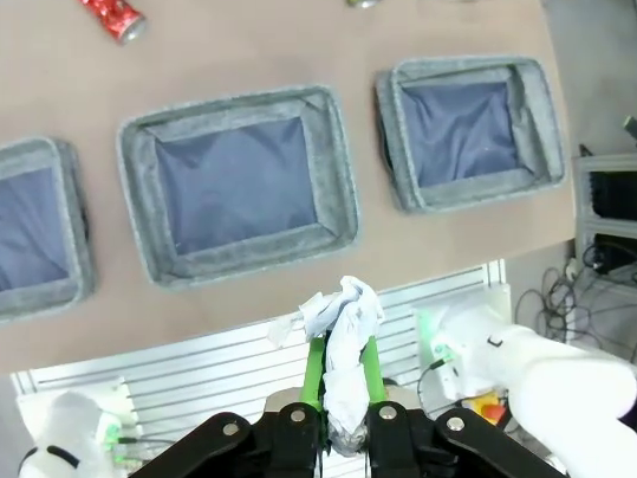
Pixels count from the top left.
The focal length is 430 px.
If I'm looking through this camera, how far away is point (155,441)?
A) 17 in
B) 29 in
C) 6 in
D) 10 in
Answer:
B)
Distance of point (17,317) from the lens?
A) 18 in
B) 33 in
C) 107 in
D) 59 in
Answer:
A)
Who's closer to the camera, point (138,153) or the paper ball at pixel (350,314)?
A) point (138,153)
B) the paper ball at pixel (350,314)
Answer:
B)
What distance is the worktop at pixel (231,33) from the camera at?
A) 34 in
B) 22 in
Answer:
B)
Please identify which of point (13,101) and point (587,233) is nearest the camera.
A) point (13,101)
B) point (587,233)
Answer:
A)
